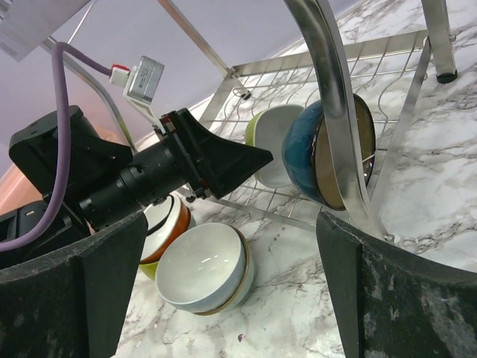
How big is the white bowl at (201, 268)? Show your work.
Real size ~ 11.5 cm
Edge pixels: (169, 302), (238, 233)
Size in the image = sqrt((238 - 169)**2 + (302 - 233)**2) = 98 px
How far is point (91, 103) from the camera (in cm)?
78.5
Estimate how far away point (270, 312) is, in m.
0.373
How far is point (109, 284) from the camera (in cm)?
11.0
